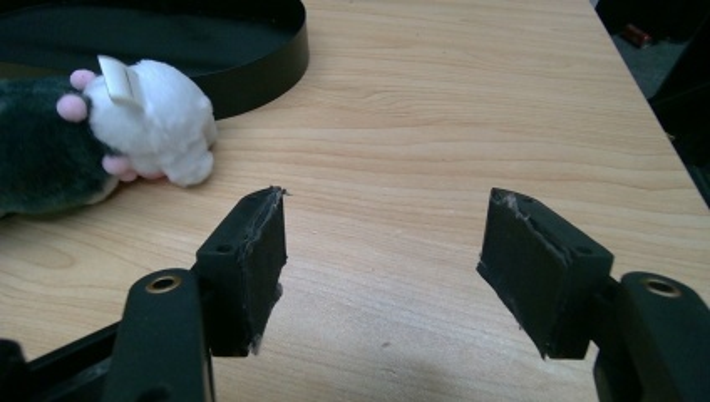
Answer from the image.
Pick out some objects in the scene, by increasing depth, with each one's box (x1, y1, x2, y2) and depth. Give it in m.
- plush toy: [0, 57, 218, 216]; 0.151 m
- black tray: [0, 0, 308, 119]; 0.269 m

